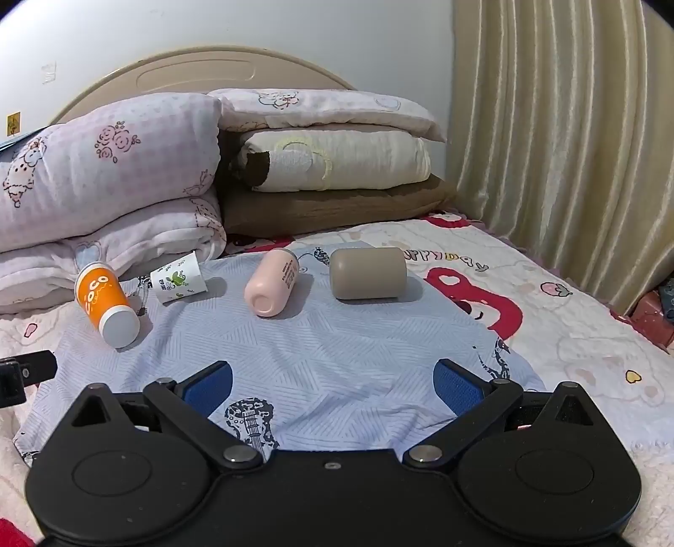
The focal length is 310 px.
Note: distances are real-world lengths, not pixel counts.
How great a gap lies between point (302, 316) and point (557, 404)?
386 mm

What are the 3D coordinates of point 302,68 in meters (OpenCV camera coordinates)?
(-0.104, -0.783, 0.887)

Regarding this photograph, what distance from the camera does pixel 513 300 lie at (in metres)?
0.53

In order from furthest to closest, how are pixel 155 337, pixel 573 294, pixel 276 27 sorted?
pixel 276 27 → pixel 573 294 → pixel 155 337

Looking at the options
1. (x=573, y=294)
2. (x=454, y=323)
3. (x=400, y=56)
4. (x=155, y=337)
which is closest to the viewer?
(x=155, y=337)

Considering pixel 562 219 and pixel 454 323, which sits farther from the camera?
pixel 562 219

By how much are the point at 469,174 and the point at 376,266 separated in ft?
3.47

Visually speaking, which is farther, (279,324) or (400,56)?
(400,56)

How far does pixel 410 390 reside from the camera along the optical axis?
1.061 feet

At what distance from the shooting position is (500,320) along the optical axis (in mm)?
477

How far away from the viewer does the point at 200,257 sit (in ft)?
1.81

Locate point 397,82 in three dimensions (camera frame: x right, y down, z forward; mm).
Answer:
(275, -890, 1092)

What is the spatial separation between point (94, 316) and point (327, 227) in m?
0.56

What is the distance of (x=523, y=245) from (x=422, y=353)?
92.1 centimetres

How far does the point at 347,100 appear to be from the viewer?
2.180 feet

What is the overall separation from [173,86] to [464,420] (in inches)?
44.56

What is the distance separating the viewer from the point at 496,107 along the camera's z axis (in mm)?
966

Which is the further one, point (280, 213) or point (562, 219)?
point (562, 219)

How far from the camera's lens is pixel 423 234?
76.7cm

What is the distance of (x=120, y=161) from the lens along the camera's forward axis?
40.1 centimetres

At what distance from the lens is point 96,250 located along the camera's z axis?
1.493ft

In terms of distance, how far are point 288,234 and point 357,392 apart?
492mm

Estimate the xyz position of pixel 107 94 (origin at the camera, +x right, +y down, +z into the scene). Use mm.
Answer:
(-736, -651, 670)
